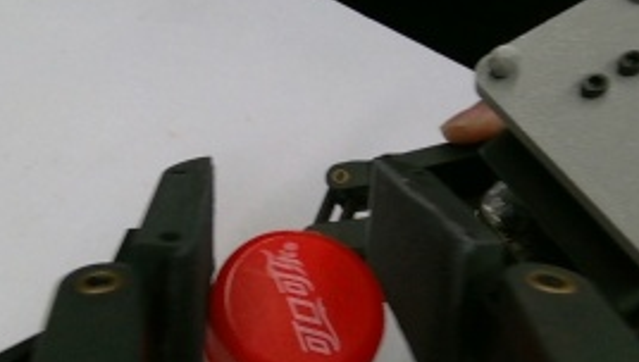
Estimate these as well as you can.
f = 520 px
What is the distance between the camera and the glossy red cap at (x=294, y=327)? 3.4 in.
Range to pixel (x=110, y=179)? 12.4 in.
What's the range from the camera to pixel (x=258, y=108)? 15.3 in.
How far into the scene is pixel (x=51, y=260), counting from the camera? 10.7 in.
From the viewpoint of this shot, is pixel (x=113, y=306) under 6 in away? Yes.
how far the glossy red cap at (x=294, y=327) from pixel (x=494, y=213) 3.0 in.
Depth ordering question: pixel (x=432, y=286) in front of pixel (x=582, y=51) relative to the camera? Yes.
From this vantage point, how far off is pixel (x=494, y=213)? 5.6 in.
